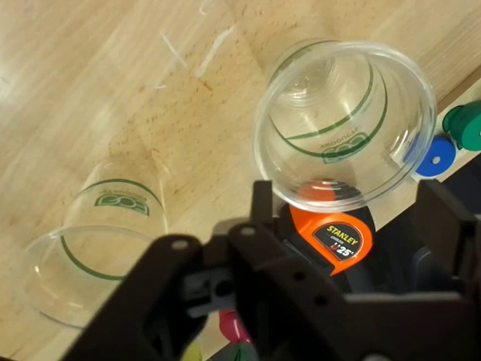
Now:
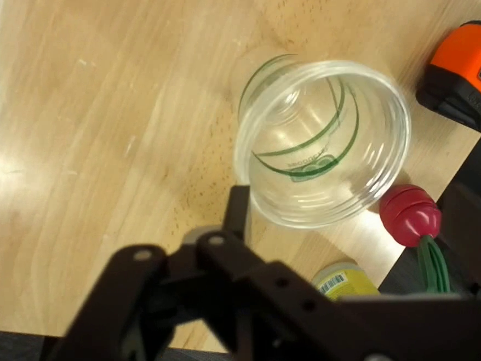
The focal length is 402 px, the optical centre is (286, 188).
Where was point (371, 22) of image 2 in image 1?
[241, 151]
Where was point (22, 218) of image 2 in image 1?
out of view
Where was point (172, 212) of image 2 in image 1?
[14, 253]
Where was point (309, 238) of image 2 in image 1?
hidden
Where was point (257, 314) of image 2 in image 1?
on the gripper
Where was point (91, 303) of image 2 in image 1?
on the gripper
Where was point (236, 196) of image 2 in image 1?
on the gripper
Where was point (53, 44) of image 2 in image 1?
out of view
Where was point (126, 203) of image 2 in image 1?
out of view
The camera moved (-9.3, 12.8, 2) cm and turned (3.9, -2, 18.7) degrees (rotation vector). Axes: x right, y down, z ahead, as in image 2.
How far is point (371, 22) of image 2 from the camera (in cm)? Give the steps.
Match in image 1: (241, 151)
Lens distortion: small
With the camera's turn undone = (241, 151) rotated by (-3.9, 2, -18.7) degrees = (250, 192)
Shift in y = 192 - 22 = 170 px
Pixels from centre = 192 - 188 = 4 px
Depth = (focal length × move down - pixels from centre × move ahead) / shift = (402 × 12.8 - 4 × 2) / 170 = (5145.6 - 8) / 170 = 5137.6 / 170 = 30.2 cm
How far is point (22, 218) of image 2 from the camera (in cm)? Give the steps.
Match in image 1: out of view, so can't triangulate
Estimated depth ≈ 29.1 cm
